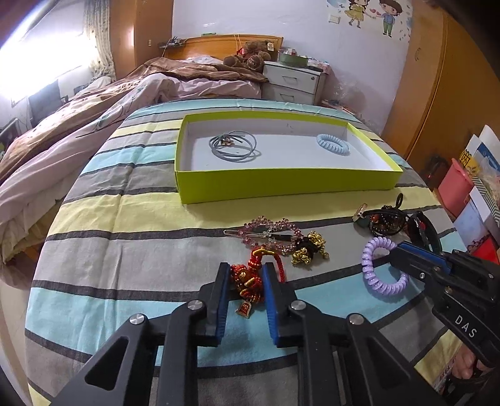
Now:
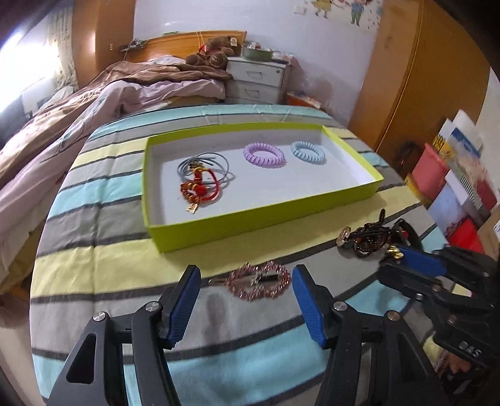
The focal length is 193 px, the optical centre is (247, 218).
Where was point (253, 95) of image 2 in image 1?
[288, 100]
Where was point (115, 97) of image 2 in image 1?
[154, 88]
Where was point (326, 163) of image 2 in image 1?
[349, 155]
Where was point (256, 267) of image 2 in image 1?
[271, 222]
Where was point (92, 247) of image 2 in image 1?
[119, 195]
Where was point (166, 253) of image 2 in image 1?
[188, 204]
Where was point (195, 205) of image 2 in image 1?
hidden
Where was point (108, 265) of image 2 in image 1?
[132, 210]
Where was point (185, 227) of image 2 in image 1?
[210, 176]
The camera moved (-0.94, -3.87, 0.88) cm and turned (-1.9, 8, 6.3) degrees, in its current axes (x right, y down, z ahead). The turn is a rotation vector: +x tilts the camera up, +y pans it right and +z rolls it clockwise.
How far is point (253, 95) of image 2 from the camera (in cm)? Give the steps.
Same point in image 1: (288, 100)
Lens distortion: too large to triangulate
Depth ≈ 111.3 cm
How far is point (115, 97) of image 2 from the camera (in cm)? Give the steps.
Same point in image 1: (154, 88)
Lens distortion: too large to triangulate
Depth ≈ 46.1 cm
